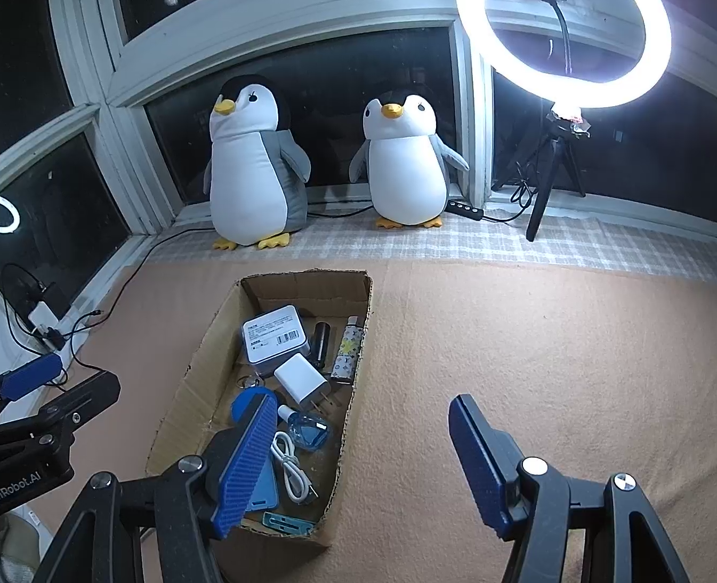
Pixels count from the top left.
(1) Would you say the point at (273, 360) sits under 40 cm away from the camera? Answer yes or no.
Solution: yes
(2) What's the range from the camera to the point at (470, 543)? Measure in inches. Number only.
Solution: 7.5
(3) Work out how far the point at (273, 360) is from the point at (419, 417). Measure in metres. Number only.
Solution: 0.156
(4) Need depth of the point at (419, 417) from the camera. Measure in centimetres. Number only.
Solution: 28.3
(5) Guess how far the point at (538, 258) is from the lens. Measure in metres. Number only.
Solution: 0.416
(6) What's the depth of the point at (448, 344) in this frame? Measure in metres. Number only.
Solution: 0.337
